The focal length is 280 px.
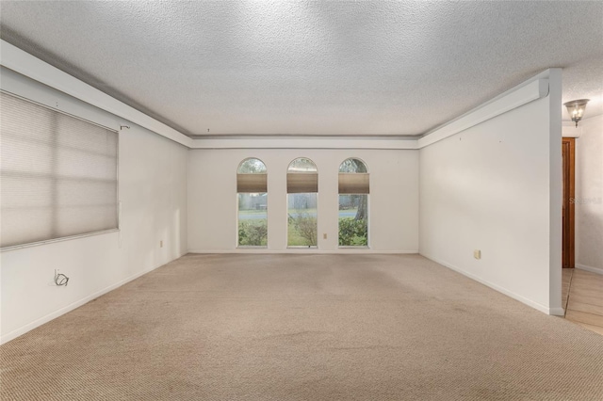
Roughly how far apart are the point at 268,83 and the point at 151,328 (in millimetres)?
3077

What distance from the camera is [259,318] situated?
3.03 metres

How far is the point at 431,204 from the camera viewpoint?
242 inches

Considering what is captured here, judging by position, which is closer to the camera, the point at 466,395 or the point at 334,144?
the point at 466,395

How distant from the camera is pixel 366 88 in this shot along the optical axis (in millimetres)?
3717

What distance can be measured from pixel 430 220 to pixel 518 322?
3.44m

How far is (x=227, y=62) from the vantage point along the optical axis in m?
3.01

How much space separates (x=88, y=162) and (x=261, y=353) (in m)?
3.30

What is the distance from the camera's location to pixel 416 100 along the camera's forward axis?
422 centimetres

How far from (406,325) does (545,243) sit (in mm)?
1968

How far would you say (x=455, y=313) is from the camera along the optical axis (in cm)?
317

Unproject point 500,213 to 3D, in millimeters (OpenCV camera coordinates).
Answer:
(2863, 183, 4004)

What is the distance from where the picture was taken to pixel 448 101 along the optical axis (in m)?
4.27

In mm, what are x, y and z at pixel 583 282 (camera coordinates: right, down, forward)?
(4406, 1287, 4352)

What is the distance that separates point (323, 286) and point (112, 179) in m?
3.50

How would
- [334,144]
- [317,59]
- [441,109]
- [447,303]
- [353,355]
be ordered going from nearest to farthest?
[353,355] < [317,59] < [447,303] < [441,109] < [334,144]

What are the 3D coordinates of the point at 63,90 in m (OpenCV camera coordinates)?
(-2.66, -1.23, 3.12)

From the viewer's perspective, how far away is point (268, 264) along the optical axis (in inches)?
220

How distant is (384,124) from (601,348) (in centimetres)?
435

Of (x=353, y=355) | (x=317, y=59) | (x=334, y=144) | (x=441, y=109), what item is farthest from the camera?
(x=334, y=144)

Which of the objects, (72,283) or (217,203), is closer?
(72,283)

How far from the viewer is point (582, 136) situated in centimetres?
519

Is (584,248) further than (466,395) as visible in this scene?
Yes
